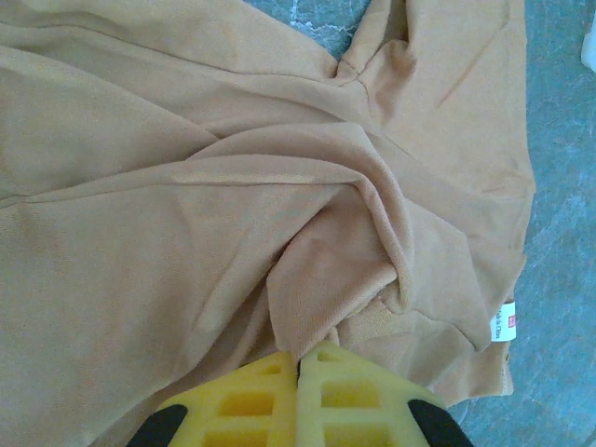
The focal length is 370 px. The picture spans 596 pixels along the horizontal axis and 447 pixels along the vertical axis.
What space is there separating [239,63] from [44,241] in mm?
83

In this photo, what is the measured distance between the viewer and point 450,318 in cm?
15.5

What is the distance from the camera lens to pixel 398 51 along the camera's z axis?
0.536 feet

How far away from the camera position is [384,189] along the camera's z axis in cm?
12.0

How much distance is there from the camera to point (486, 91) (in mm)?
206

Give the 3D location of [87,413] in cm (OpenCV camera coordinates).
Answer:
(-6.5, 5.9, 11.4)

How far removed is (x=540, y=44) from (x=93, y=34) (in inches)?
10.51

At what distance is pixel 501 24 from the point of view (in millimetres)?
204

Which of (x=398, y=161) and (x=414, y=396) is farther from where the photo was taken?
(x=398, y=161)

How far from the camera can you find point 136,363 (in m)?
0.12

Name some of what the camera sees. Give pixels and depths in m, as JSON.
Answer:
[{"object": "small white label", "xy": [503, 322], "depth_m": 0.232}, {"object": "shirt", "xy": [234, 186], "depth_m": 0.115}]

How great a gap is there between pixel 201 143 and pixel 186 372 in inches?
2.99

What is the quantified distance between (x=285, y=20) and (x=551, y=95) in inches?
8.86

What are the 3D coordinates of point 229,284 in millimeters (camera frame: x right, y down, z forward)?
(-21, 19, 118)

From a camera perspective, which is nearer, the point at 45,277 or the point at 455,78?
the point at 45,277

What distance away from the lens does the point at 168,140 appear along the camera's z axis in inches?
4.62

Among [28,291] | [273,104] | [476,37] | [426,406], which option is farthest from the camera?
[476,37]

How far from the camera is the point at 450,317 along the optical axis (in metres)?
0.15
